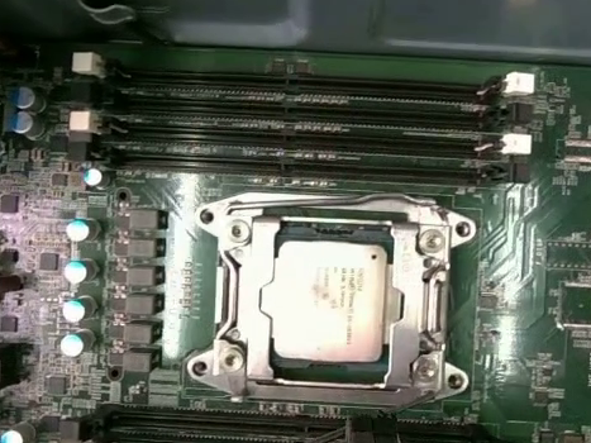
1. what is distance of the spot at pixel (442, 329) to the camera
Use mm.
177 mm
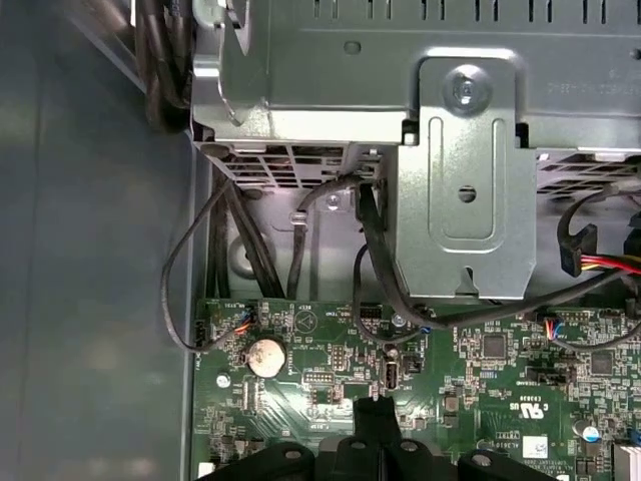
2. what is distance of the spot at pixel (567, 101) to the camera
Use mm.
137 mm
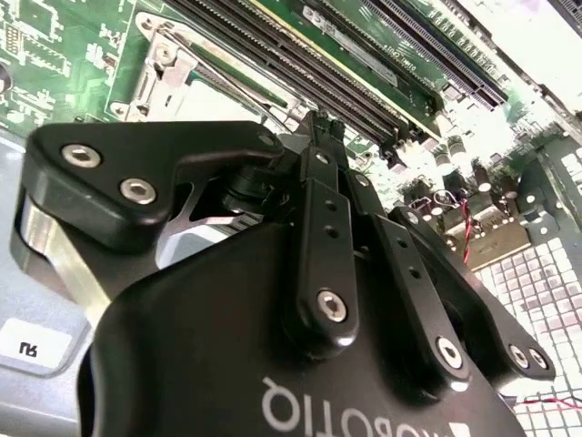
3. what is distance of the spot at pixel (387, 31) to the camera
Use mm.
150 mm
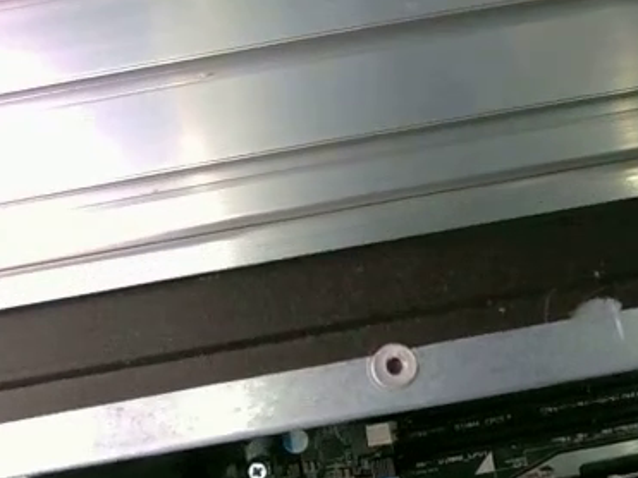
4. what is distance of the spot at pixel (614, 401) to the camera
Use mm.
210 mm
